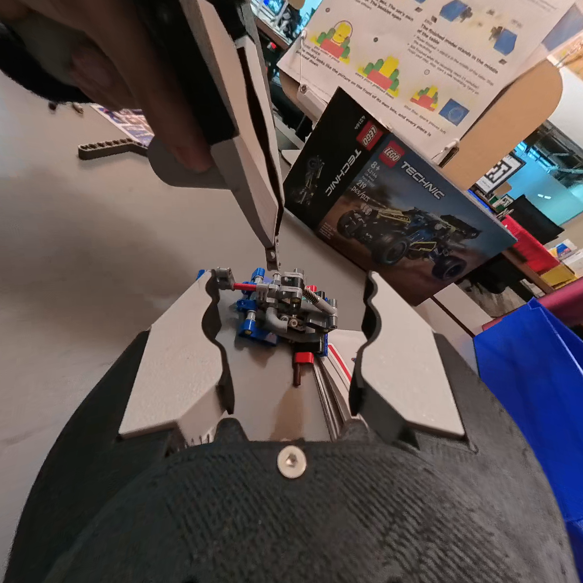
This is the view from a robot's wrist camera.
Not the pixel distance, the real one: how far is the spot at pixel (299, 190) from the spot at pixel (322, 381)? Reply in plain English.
The vector from the spot at pixel (299, 190) to the spot at pixel (322, 381) has a length of 235 millimetres.
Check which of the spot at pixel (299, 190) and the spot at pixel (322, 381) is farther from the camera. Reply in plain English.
Depth comparison of the spot at pixel (299, 190) and the spot at pixel (322, 381): the farther is the spot at pixel (299, 190).
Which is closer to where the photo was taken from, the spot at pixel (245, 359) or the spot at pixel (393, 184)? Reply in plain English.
In this photo, of the spot at pixel (245, 359) and the spot at pixel (393, 184), the one closer to the camera is the spot at pixel (245, 359).
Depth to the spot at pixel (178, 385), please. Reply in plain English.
From where the picture was taken, the spot at pixel (178, 385) is about 69 millimetres away.
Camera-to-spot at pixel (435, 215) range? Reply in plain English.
Seen from the camera, the spot at pixel (435, 215) lies at a depth of 282 millimetres.
